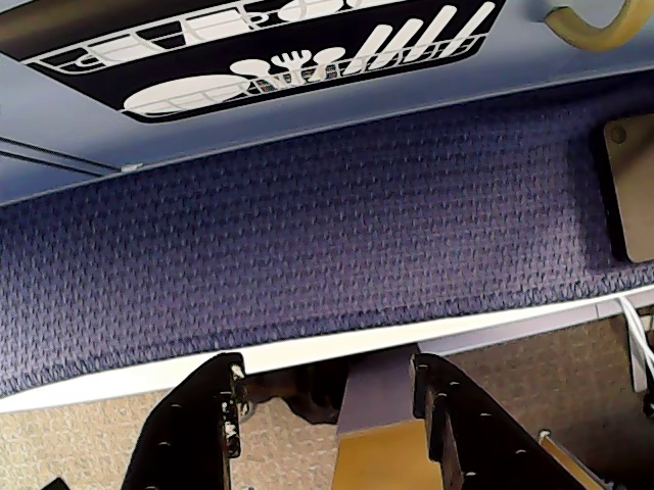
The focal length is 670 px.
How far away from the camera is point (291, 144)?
32.9 centimetres

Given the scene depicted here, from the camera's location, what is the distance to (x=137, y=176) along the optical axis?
0.330m

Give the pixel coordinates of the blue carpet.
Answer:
(307, 235)

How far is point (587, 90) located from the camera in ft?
1.057
